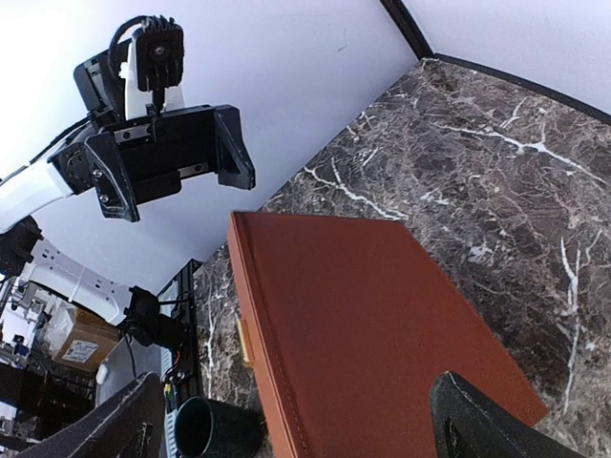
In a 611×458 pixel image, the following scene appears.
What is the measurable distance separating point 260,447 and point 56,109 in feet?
2.187

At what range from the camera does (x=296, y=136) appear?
66.9 cm

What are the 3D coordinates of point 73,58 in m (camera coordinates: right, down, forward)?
(-0.403, -0.309, 0.441)

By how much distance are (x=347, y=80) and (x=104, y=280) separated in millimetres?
609

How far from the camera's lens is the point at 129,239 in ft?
2.270

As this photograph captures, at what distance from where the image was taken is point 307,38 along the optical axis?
55.9cm

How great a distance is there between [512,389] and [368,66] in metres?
0.636

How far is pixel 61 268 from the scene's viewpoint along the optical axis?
0.433 metres

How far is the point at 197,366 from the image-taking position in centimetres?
53.9

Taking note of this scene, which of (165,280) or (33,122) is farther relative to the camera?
(165,280)

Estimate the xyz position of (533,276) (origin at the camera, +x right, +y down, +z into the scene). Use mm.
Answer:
(235, 47, 265)

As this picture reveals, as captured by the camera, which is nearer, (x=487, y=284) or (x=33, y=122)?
(x=487, y=284)

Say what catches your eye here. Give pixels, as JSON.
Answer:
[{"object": "dark green cup", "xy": [205, 430]}]

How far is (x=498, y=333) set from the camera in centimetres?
26.4

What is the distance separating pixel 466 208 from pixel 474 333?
0.191 metres

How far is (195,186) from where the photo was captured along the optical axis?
0.670 metres

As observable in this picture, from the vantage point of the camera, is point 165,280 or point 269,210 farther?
point 165,280

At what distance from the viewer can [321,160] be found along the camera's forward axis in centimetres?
62.3
